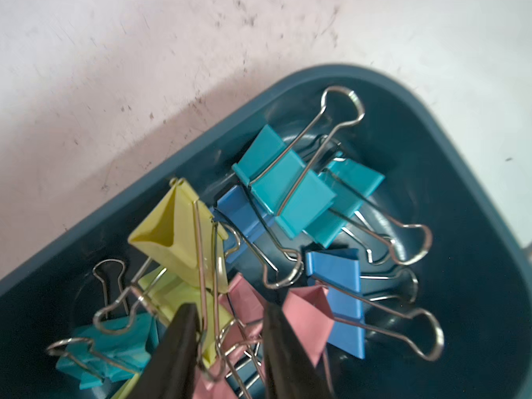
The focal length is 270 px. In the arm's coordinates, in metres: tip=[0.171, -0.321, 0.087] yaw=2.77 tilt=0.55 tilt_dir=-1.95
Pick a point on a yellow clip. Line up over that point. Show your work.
Yellow clip: pixel (164, 238)
Going straight down, the gripper lands at: (227, 271)
Gap right in the image ≈ -0.029 m
Gap up in the image ≈ 0.023 m
Image right, in the arm's axes = (cos(yaw), sin(yaw)) = (cos(2.77), sin(2.77)) = (-0.932, 0.363)
Image up, in the arm's axes = (-sin(yaw), cos(yaw)) = (-0.363, -0.932)
Move = gap right × image right + gap up × image up = -0.029 × (-0.932, 0.363) + 0.023 × (-0.363, -0.932) = (0.019, -0.032) m
New position = tip + move = (0.171, -0.321) + (0.019, -0.032) = (0.190, -0.353) m
Distance to move = √(0.019² + (-0.032)²) = 0.037 m
Lined up already (within 0.02 m)? 0.037 ≥ 0.02, so no
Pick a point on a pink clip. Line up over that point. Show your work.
Pink clip: pixel (306, 308)
Going straight down, the gripper lands at: (227, 271)
Gap right in the image ≈ 0.043 m
Gap up in the image ≈ -0.016 m
Image right, in the arm's axes = (cos(yaw), sin(yaw)) = (cos(2.77), sin(2.77)) = (-0.932, 0.363)
Image up, in the arm's axes = (-sin(yaw), cos(yaw)) = (-0.363, -0.932)
Move = gap right × image right + gap up × image up = 0.043 × (-0.932, 0.363) + (-0.016) × (-0.363, -0.932) = (-0.034, 0.031) m
New position = tip + move = (0.171, -0.321) + (-0.034, 0.031) = (0.137, -0.290) m
Distance to move = √((-0.034)² + 0.031²) = 0.046 m
Lined up already (within 0.02 m)? 0.046 ≥ 0.02, so no
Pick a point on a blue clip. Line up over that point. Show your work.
Blue clip: pixel (333, 266)
Going straight down, the gripper lands at: (227, 271)
Gap right in the image ≈ 0.064 m
Gap up in the image ≈ 0.001 m
Image right, in the arm's axes = (cos(yaw), sin(yaw)) = (cos(2.77), sin(2.77)) = (-0.932, 0.363)
Image up, in the arm's axes = (-sin(yaw), cos(yaw)) = (-0.363, -0.932)
Move = gap right × image right + gap up × image up = 0.064 × (-0.932, 0.363) + 0.001 × (-0.363, -0.932) = (-0.060, 0.022) m
New position = tip + move = (0.171, -0.321) + (-0.060, 0.022) = (0.111, -0.299) m
Distance to move = √((-0.060)² + 0.022²) = 0.064 m
Lined up already (within 0.02 m)? 0.064 ≥ 0.02, so no
